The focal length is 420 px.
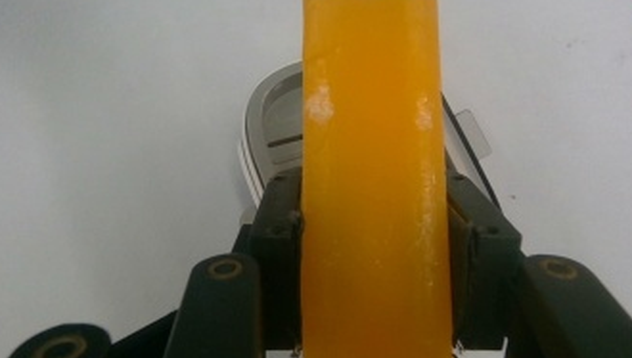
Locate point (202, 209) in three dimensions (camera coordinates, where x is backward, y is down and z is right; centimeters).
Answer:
(-21.7, 1.6, -5.8)

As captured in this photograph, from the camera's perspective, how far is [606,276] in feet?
0.674

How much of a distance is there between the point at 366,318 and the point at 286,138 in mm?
125

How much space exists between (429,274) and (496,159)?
164mm

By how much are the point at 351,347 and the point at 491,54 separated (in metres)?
0.211

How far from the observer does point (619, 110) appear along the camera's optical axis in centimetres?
22.7

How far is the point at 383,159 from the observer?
8.1 cm

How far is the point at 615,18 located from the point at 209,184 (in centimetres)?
25.5

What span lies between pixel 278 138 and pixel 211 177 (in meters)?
0.051

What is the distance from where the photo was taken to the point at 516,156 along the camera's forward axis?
22.1 cm

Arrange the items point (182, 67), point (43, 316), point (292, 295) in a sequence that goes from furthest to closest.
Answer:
point (182, 67), point (43, 316), point (292, 295)

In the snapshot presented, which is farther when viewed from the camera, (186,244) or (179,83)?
(179,83)

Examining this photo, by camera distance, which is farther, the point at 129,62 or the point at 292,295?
the point at 129,62

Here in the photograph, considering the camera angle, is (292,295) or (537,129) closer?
(292,295)

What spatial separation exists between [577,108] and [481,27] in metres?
0.071

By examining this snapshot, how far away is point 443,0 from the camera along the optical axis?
0.244 meters

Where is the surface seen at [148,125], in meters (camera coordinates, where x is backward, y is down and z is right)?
(-0.228, -0.029, -0.091)

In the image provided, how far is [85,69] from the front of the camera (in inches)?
9.31

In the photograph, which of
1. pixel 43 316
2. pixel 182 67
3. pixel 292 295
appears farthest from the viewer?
pixel 182 67

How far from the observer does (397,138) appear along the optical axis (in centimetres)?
8.2

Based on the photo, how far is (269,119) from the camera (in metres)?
0.192

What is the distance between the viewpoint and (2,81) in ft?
0.773

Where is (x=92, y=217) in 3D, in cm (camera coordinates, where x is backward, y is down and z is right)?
(-21.7, 2.0, -11.4)
